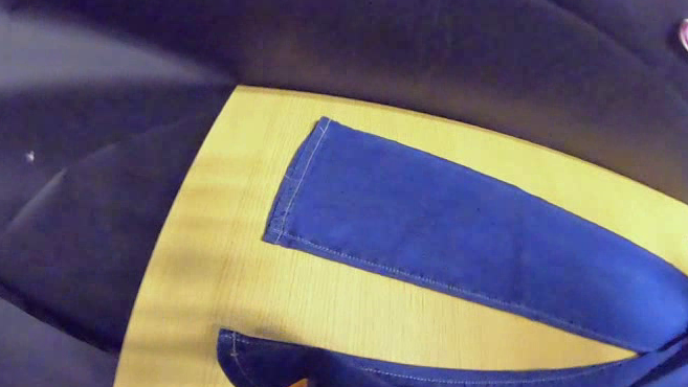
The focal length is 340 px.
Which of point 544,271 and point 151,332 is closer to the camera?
point 151,332

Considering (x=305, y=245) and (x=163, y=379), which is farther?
(x=305, y=245)

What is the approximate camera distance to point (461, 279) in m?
0.29

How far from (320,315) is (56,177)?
40.5cm

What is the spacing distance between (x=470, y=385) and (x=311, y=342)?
0.15 m

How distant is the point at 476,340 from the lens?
0.26m

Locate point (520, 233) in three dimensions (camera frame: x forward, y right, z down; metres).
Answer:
(0.348, 0.206, 0.048)

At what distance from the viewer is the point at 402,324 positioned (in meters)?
0.26

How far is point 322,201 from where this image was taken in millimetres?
328

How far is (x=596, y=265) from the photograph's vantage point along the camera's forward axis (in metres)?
0.34

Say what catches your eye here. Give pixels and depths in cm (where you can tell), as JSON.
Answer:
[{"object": "black cloth wall", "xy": [131, 58]}, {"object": "light wooden table", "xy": [204, 267], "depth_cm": 26.5}]

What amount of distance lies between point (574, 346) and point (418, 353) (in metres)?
0.19

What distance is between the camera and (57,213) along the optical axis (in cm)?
32.1

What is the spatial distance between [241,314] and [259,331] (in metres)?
0.02

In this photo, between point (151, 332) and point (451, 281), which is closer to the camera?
point (151, 332)

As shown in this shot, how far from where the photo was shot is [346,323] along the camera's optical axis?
0.25 metres

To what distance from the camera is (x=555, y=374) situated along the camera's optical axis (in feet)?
0.78

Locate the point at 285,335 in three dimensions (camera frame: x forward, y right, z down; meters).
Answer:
(0.236, -0.045, 0.125)
